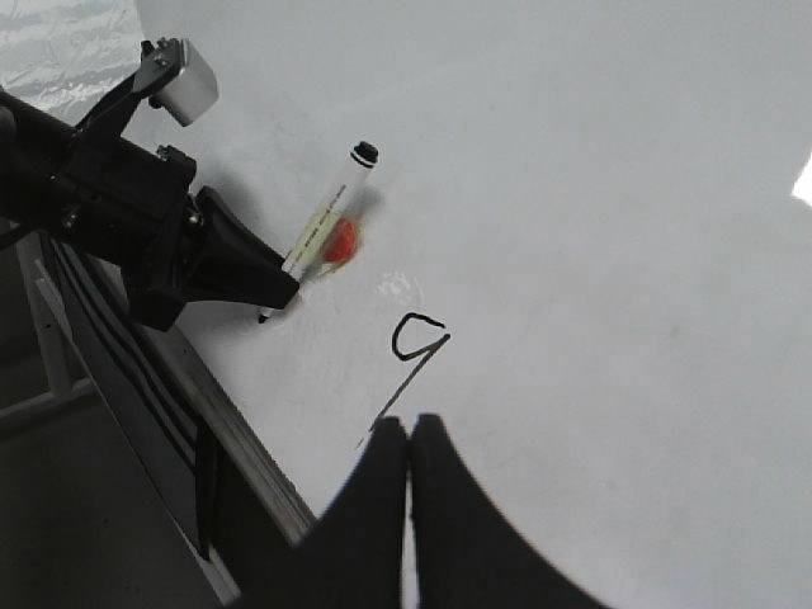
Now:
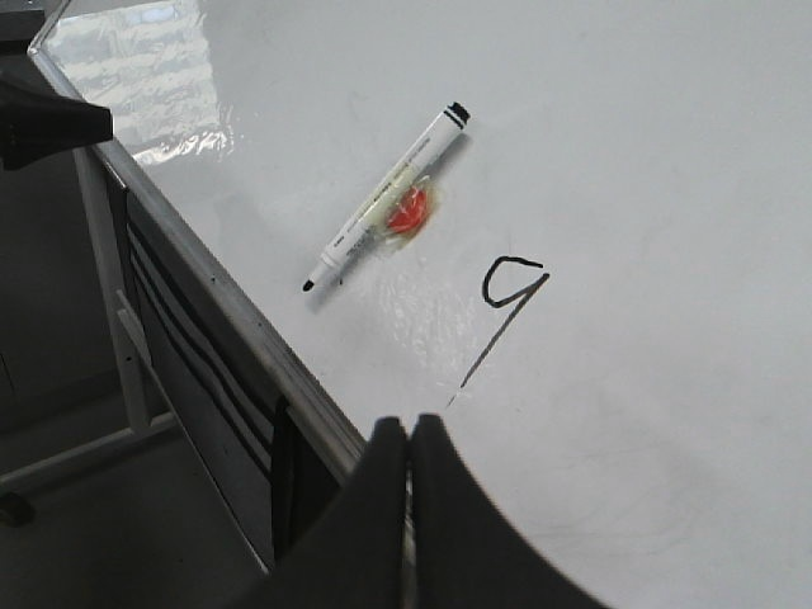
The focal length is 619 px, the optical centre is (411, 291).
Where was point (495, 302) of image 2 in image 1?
[402, 355]
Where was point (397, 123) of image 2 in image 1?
[321, 165]
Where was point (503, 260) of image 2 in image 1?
[411, 316]
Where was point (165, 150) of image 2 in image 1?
hidden
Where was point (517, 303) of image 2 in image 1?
[421, 359]
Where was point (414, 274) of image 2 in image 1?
[332, 319]
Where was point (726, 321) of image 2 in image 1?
[588, 396]
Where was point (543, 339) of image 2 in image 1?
[441, 395]
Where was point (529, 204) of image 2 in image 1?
[437, 267]
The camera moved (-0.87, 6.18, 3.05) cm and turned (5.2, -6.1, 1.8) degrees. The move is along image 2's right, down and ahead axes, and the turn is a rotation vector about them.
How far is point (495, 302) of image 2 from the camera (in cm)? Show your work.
Same point in image 1: (402, 355)
Lens distortion: small
Corrected for the turn = (402, 355) rotated by (-5.2, 6.1, -1.8) degrees = (471, 412)
Parallax in y = 412 - 302 = 110 px
Pixels from centre = 412 - 291 = 121 px
Depth = (focal length · move down - pixels from centre · move ahead) / parallax = (619 · 6.18 - 121 · 3.05) / 110 = (3825.42 - 369.05) / 110 = 3456.37 / 110 = 31.4 cm
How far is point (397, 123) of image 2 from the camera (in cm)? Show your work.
Same point in image 1: (321, 165)
Lens distortion: small
Corrected for the turn = (321, 165) rotated by (-5.2, 6.1, -1.8) degrees = (385, 225)
Parallax in y = 225 - 123 = 102 px
Pixels from centre = 225 - 291 = -66 px
Depth = (focal length · move down - pixels from centre · move ahead) / parallax = (619 · 6.18 - (-66) · 3.05) / 102 = (3825.42 - (-201.3)) / 102 = 4026.72 / 102 = 39.5 cm
